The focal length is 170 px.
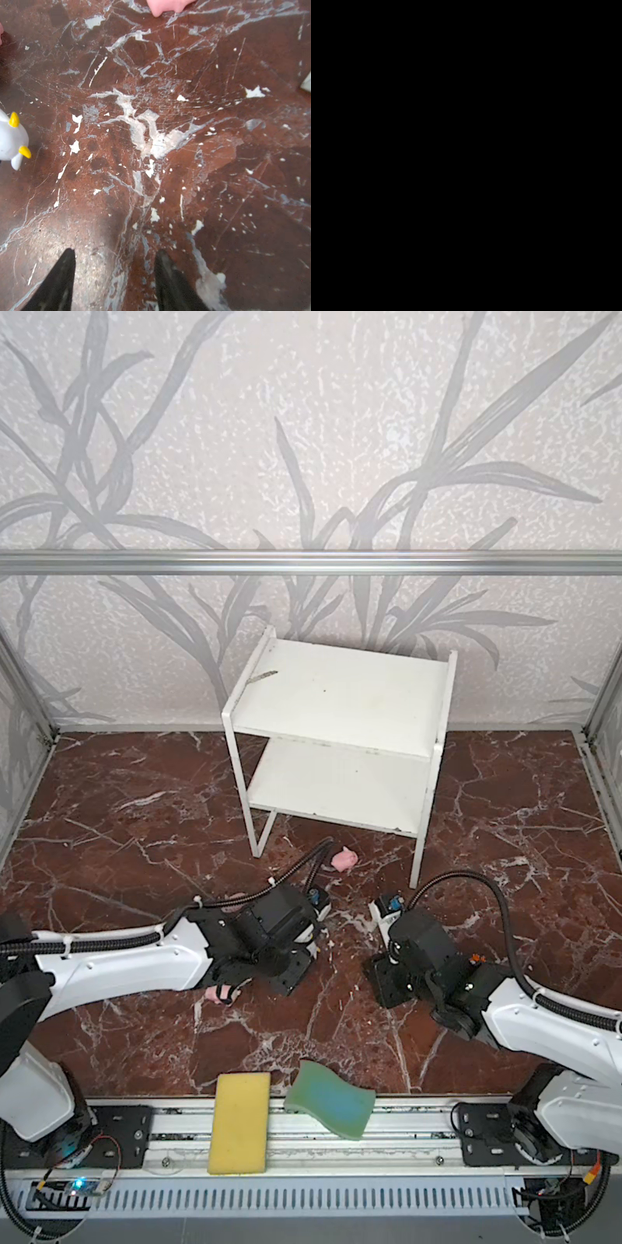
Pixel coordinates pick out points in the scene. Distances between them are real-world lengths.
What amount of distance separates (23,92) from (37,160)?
72mm

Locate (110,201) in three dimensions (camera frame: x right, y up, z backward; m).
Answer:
(-0.035, -0.033, -0.130)

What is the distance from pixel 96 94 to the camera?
0.150 meters

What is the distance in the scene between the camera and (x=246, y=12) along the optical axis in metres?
0.166

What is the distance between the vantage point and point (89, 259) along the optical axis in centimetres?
12.0

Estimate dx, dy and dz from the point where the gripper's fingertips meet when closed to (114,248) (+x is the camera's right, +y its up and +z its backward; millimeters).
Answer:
(-6, -12, -32)

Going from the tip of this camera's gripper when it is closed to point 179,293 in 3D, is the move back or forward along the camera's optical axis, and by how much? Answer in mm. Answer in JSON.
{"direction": "back", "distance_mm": 24}

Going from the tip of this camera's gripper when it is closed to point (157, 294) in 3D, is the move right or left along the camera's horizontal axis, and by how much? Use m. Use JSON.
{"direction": "right", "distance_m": 0.025}

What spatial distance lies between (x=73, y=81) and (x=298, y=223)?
194mm

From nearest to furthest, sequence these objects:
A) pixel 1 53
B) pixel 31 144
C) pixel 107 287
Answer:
1. pixel 107 287
2. pixel 31 144
3. pixel 1 53

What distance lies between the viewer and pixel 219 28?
16.3 centimetres

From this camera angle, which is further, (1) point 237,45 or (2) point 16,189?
(1) point 237,45

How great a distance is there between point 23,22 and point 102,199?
211mm

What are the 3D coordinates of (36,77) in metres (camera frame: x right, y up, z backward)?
(-0.120, 0.075, -0.155)

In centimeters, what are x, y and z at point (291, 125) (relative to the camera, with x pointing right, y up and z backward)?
(8.7, 1.9, -14.4)

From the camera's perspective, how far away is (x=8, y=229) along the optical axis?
0.122 m

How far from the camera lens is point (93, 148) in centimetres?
13.9

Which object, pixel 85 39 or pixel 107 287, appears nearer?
pixel 107 287

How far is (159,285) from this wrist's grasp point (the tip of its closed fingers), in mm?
27

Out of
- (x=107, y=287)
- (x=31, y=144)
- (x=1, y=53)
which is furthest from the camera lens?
(x=1, y=53)

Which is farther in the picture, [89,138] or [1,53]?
[1,53]

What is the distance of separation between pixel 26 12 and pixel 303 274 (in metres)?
0.323

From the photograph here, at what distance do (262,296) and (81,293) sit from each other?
113 millimetres

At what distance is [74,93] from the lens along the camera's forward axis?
15.1 cm

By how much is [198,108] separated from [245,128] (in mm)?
34

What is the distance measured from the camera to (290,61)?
155 millimetres

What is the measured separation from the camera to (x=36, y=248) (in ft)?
0.394
